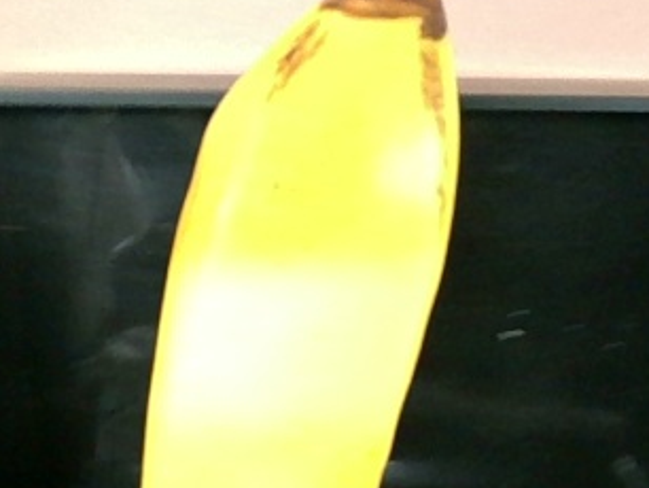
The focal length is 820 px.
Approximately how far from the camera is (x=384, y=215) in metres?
0.103

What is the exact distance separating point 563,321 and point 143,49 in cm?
19.5

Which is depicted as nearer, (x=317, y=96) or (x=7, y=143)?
(x=317, y=96)

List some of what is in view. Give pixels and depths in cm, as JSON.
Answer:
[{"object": "banana", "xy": [293, 376], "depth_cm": 10.8}, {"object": "open box", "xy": [643, 336], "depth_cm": 33.7}]

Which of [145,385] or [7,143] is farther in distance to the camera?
[145,385]

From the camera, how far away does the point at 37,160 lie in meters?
0.310

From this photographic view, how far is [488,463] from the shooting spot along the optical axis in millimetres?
355

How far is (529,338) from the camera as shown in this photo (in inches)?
13.24

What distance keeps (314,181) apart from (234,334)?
0.072ft

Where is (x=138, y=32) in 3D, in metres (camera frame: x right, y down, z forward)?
(-0.067, -0.077, 0.295)

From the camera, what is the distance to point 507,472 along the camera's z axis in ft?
1.171

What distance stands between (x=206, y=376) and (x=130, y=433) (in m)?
0.261

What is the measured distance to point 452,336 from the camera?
336mm

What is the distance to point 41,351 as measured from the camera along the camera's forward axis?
33.7cm

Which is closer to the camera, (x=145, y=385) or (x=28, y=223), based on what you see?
(x=28, y=223)

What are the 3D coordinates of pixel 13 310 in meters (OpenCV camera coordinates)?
(-0.125, 0.027, 0.329)

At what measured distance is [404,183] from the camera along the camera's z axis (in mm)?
102

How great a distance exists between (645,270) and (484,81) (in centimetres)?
10.1
